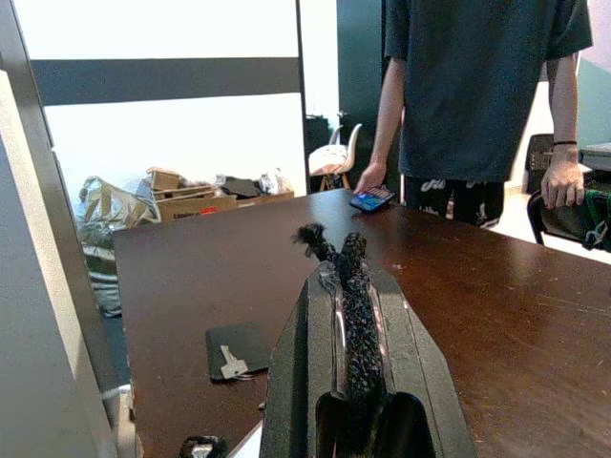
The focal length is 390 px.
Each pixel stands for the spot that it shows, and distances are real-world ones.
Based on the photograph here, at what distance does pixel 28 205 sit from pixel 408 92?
0.922 metres

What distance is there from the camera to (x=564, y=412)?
31.9cm

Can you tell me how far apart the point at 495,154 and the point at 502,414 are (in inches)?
33.52

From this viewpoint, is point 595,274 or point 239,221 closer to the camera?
point 595,274

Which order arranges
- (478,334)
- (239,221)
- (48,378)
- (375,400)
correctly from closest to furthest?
(375,400), (478,334), (48,378), (239,221)

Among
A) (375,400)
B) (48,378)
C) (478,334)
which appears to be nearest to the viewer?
(375,400)

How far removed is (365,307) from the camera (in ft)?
0.279

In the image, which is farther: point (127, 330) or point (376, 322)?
point (127, 330)

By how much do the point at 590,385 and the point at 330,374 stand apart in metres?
0.395

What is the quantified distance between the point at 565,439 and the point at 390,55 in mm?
993

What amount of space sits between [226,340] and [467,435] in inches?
16.14

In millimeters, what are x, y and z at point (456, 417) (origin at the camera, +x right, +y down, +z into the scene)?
(27, 34, 66)

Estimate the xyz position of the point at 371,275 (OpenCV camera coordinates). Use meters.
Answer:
(0.017, 0.013, 0.095)

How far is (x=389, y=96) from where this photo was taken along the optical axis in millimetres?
1089

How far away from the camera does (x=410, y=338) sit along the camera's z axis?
78 millimetres

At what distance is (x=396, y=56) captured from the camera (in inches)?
41.59

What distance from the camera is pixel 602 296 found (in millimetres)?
486

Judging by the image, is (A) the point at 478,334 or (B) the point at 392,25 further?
(B) the point at 392,25

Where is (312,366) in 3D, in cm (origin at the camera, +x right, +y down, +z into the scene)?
(0.2, 2.7, 7.2)

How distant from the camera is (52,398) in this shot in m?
0.665

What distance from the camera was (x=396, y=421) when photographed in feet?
0.229

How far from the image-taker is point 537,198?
96.6 centimetres

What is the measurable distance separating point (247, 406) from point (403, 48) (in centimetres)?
99.7
